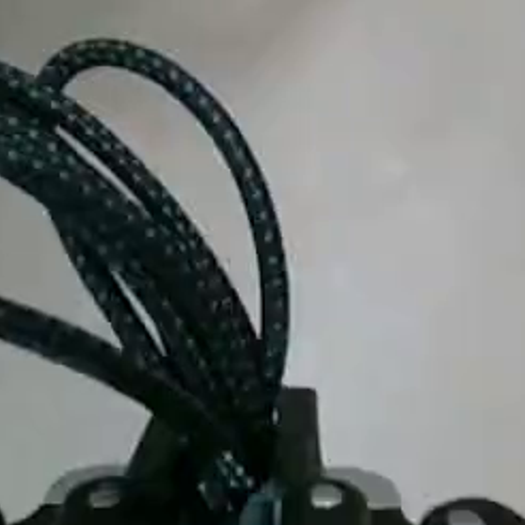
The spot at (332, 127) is zero millimetres above the work surface.
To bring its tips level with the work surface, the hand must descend one hundred ninety-eight millimetres.
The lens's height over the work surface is three hundred twenty-eight millimetres.
